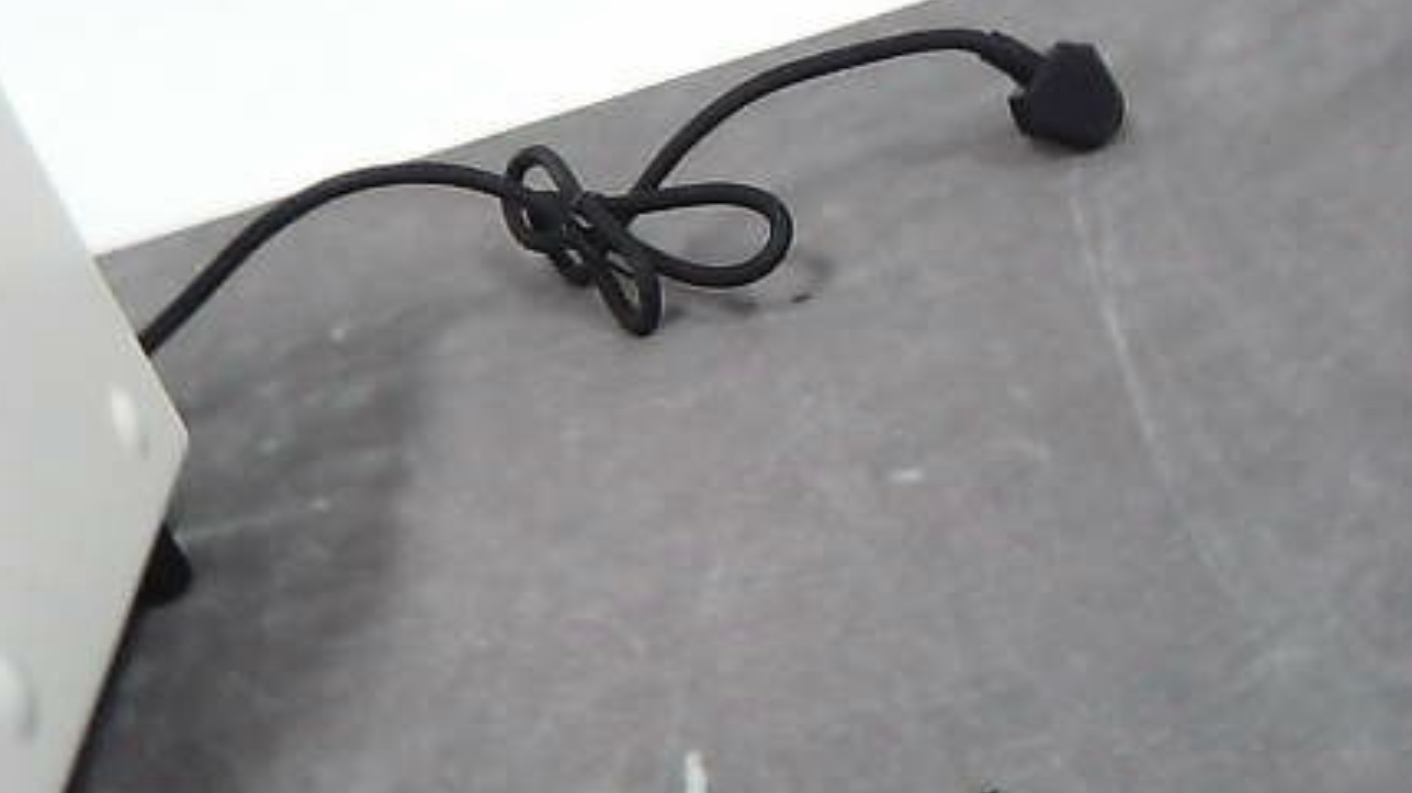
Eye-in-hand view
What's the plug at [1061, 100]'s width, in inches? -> 1.5 in.
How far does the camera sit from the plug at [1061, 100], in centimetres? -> 51.1 cm.
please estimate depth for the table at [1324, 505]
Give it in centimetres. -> 33.3 cm.
